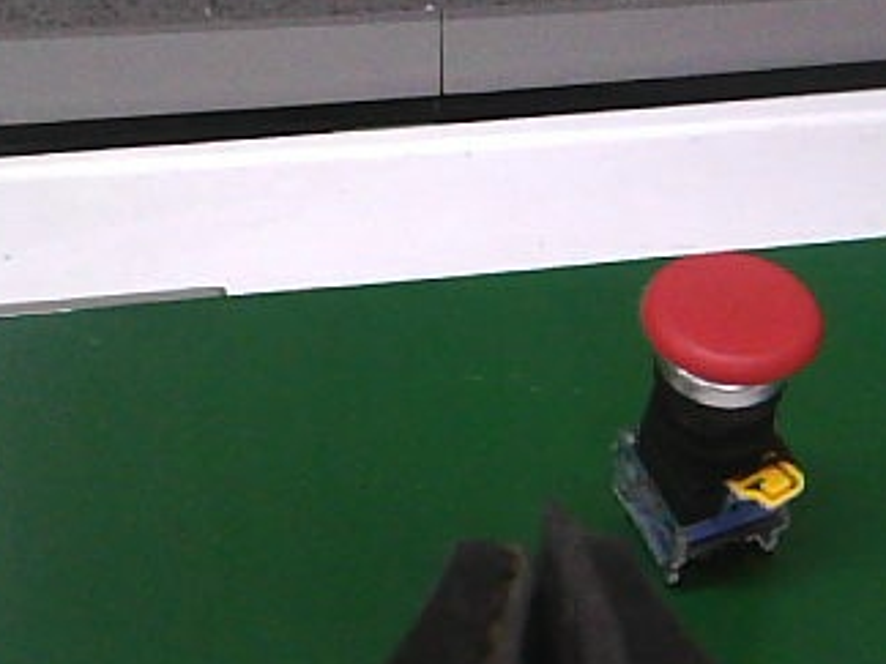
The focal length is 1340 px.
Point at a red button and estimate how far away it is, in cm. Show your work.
Pixel: (734, 318)
Endpoints: (641, 318), (821, 318)
Span in the image = 821 - 641 = 180 px
Real span ~ 3.7 cm
Depth = focal length * real span / span in the image = 1340 * 3.7 / 180 = 27.5 cm
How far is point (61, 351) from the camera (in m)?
0.369
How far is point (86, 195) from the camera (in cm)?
52.1
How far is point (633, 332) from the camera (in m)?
0.381
